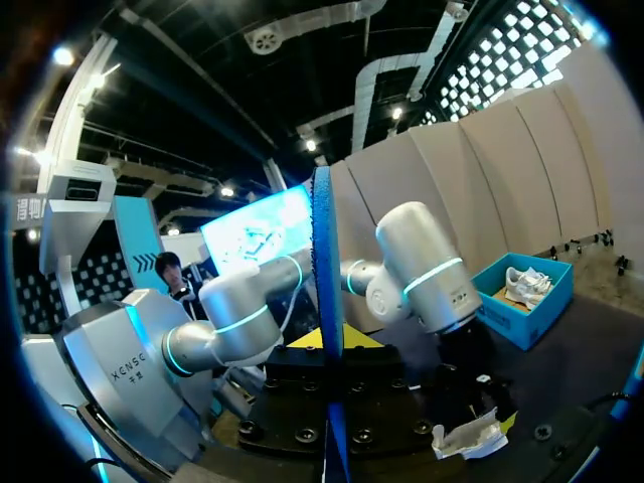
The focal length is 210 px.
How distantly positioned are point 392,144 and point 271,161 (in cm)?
454.6

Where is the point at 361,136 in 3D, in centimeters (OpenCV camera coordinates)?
(73.2, -323.8, 553.7)

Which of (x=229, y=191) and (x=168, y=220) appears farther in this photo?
(x=229, y=191)

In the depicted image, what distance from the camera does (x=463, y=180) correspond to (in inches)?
69.24

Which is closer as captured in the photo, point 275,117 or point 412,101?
point 275,117

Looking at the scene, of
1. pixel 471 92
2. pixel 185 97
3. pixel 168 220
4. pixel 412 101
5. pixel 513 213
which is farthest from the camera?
pixel 412 101

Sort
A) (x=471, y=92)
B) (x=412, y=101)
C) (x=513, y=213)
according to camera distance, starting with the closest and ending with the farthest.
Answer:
(x=513, y=213)
(x=471, y=92)
(x=412, y=101)

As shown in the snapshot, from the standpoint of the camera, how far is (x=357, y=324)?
7.227 ft

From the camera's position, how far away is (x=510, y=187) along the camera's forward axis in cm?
166.3

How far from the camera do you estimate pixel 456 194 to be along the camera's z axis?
1.737 m

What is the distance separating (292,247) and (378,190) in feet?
3.090

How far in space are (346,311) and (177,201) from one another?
5.325 m

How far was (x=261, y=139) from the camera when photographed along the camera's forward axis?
15.474 feet

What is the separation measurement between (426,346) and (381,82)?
5.507 meters

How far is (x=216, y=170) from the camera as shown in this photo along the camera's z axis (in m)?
4.783

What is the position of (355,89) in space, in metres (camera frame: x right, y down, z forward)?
(0.456, -3.785, 4.011)

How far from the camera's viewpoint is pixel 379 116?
513.2cm

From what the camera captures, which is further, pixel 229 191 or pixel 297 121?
pixel 229 191

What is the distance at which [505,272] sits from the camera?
0.720 meters

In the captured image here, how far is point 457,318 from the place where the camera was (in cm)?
21.7

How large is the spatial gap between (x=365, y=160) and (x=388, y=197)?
414mm

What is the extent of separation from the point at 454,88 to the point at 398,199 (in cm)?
445.0

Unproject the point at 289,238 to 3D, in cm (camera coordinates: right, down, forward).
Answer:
(-42.1, -7.7, 185.6)
